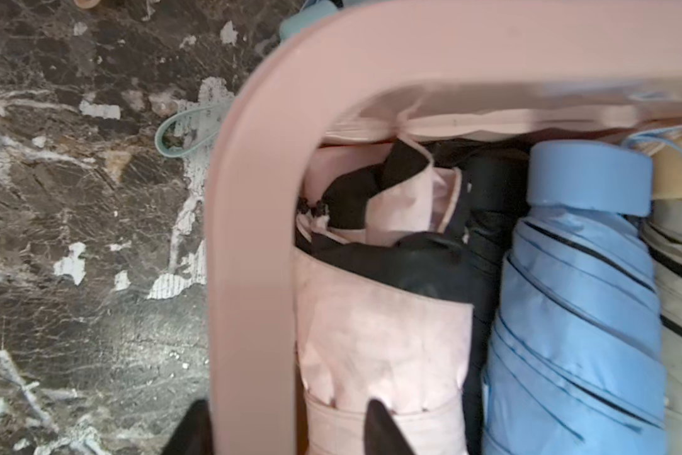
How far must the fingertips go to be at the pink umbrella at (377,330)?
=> 6.3 cm
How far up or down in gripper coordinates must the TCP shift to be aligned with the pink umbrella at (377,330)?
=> 2.3 cm down
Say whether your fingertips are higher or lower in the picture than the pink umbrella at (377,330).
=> lower
